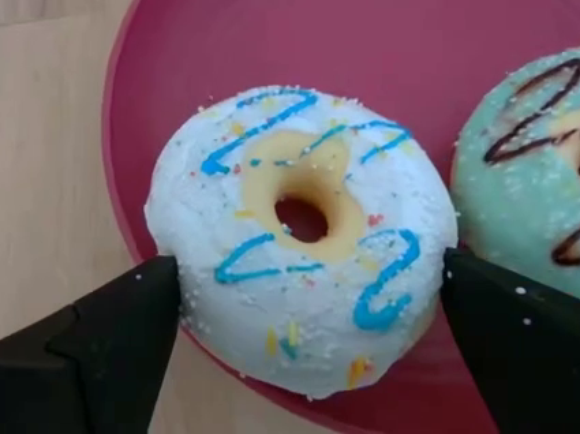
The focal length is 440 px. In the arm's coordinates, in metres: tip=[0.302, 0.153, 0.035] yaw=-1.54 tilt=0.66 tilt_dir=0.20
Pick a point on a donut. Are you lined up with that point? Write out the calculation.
Donut: at (309, 309)
Spot straight below the gripper: (311, 265)
Gap right in the picture ≈ 0.000 m
Gap up in the picture ≈ -0.010 m
Picture right, in the arm's axes = (cos(yaw), sin(yaw)) = (cos(-1.54), sin(-1.54)) = (0.031, -1.000)
Picture up, in the arm's axes = (-sin(yaw), cos(yaw)) = (1.000, 0.031)
Move = gap right * picture right + gap up * picture up = 0.000 * (0.031, -1.000) + (-0.010) * (1.000, 0.031) = (-0.010, 0.000) m
New position = tip + move = (0.302, 0.153) + (-0.010, 0.000) = (0.292, 0.153) m
Length of the move = sqrt((-0.010)^2 + 0.000^2) = 0.010 m
Lined up (within 0.02 m)? 0.010 < 0.02, so yes
